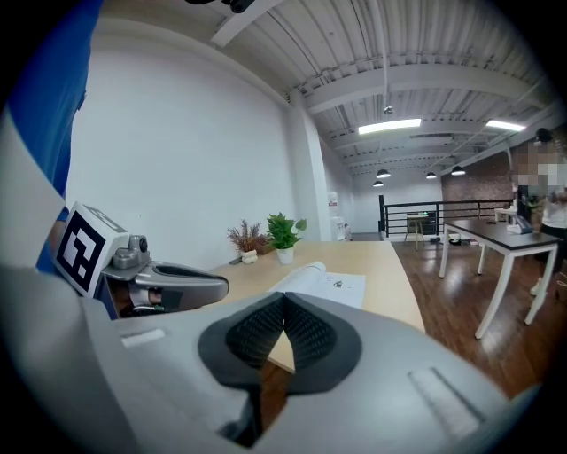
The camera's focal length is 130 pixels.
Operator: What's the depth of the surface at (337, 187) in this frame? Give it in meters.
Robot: It's roughly 3.861 meters from the lens.
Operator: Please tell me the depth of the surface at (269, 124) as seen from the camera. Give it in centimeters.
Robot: That's 134.6 centimeters.
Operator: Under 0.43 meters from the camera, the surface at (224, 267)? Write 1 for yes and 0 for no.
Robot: 0
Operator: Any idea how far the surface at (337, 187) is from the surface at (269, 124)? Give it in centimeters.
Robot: Roughly 307.3 centimeters.
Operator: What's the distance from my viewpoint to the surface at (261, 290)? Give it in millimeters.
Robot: 512 millimeters or so.
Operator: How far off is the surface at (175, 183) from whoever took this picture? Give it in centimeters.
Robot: It's 62.7 centimeters away.
